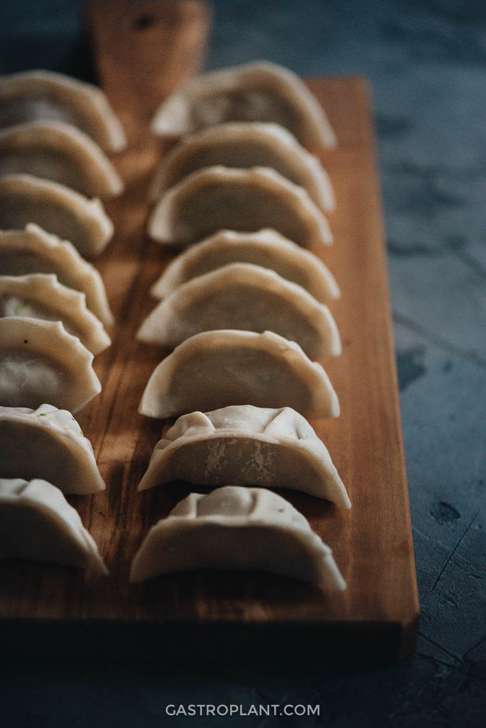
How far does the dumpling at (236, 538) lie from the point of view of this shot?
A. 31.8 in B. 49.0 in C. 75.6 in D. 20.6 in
D

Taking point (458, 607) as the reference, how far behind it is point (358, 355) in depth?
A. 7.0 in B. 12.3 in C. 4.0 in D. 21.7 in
C

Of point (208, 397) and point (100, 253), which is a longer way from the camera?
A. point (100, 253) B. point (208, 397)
A

